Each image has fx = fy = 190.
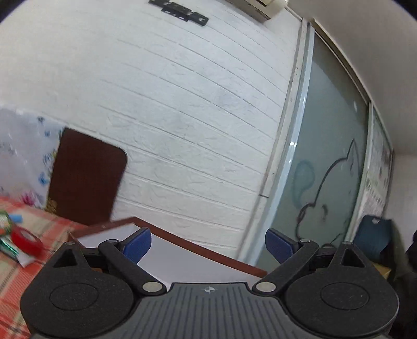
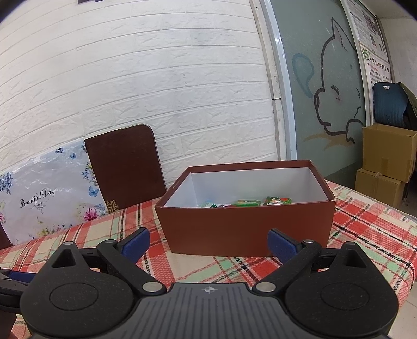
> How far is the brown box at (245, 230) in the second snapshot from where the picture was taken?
around 273 mm
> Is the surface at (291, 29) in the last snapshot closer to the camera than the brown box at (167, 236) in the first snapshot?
no
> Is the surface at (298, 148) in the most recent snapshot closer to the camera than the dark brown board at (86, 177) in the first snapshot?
no
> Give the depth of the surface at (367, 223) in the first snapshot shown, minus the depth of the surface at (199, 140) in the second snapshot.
399 mm
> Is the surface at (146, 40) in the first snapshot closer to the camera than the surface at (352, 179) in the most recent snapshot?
yes
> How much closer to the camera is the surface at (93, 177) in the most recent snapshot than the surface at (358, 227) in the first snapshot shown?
582 mm
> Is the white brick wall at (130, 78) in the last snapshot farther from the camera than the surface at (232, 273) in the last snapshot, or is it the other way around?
the white brick wall at (130, 78) in the last snapshot
